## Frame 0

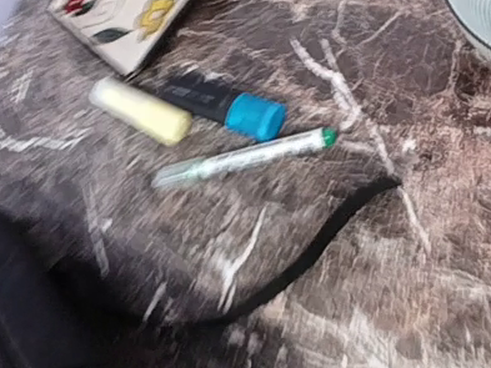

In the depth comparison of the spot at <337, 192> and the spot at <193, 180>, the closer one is the spot at <337, 192>.
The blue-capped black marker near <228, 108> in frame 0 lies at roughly 285 millimetres from the camera.
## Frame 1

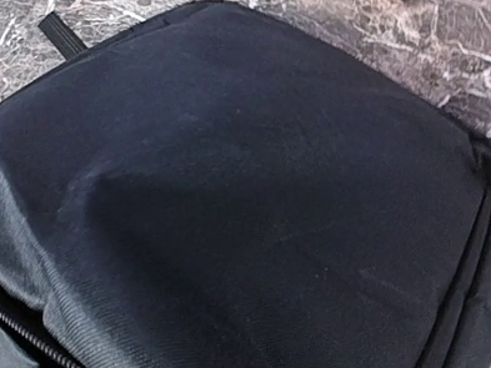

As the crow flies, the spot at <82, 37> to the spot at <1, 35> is 123 millimetres.
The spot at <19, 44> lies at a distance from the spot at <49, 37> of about 43 millimetres.
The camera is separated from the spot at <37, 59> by 422 millimetres.
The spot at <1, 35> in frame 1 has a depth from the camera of 436 millimetres.
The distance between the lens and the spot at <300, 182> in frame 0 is 268 millimetres.
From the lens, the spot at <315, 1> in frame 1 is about 388 millimetres away.
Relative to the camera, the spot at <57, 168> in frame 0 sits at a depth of 384 millimetres.
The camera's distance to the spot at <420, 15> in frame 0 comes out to 252 millimetres.
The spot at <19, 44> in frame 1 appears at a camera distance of 429 millimetres.
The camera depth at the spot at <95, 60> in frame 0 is 394 millimetres.
